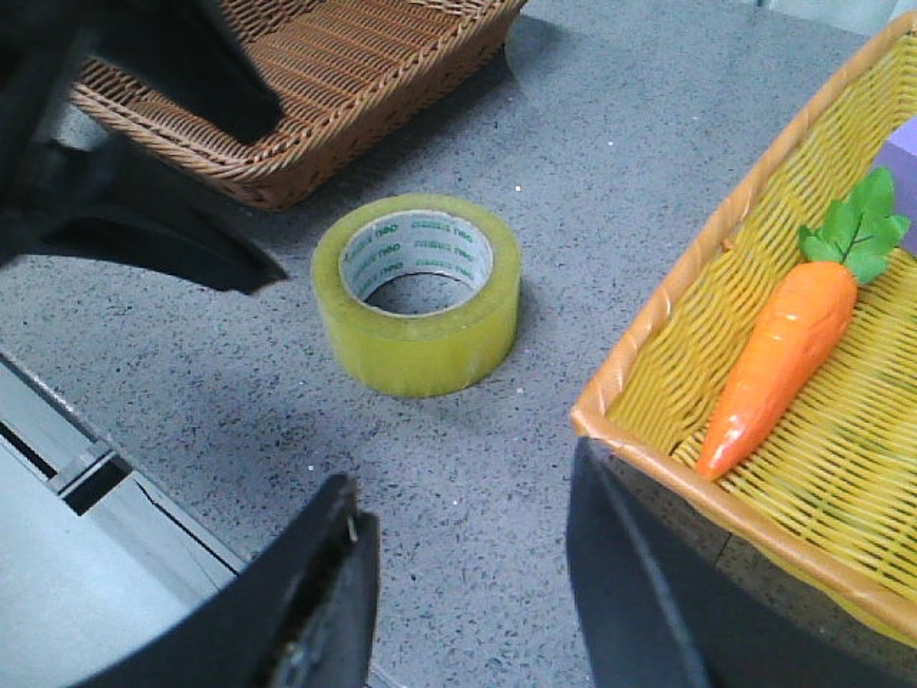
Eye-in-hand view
[request] Quick one: the tape wider than 47mm?
[reply] Yes.
[request] For a robot that picked up the yellow basket at column 823, row 498, which way would it carry it to reach the tape, left or right in the frame?
[reply] left
[request] Tell me whether the yellow basket at column 823, row 498 needs to go down or up in the image to reach the orange carrot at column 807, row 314.
[reply] up
